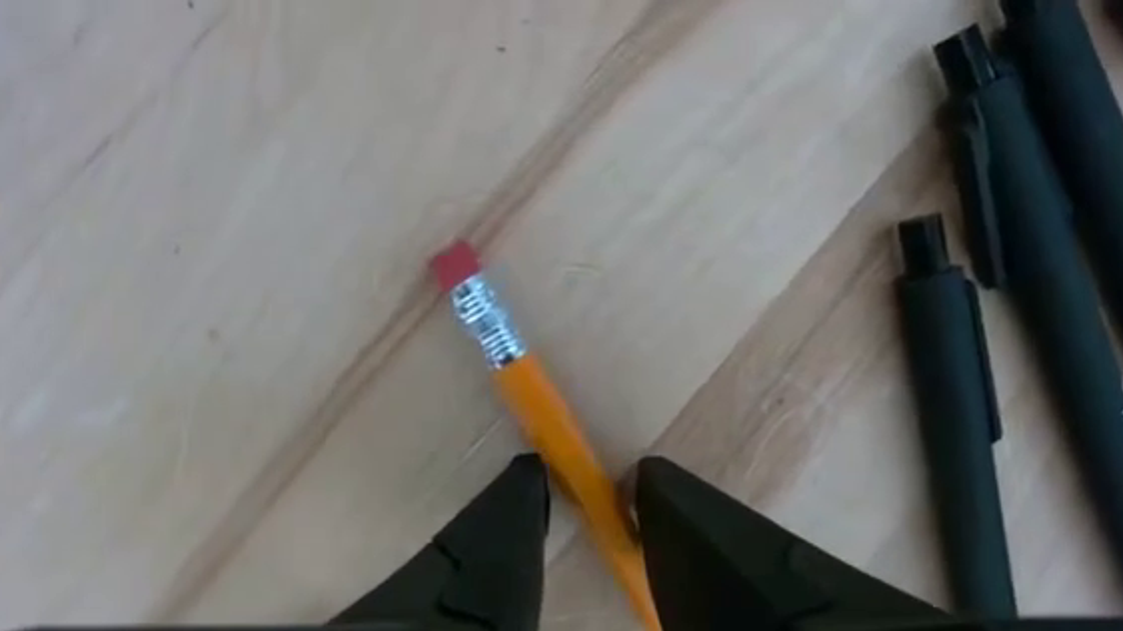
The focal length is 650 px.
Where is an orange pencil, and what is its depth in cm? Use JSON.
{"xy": [538, 408], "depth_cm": 8.9}
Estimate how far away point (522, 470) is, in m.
0.08
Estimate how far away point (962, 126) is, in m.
0.09
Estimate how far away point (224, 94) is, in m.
0.08
